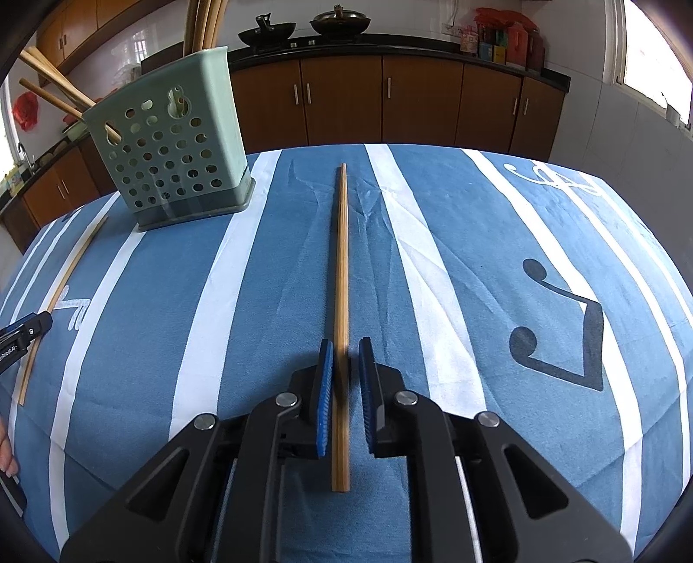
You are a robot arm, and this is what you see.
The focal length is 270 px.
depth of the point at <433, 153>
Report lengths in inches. 11.4
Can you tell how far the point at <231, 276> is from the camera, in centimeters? 16.7
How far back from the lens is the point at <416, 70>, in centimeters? 94.4
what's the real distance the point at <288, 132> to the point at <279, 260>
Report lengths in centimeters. 126.1
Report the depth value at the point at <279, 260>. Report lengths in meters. 0.175
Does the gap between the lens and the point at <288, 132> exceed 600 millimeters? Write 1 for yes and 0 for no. 1
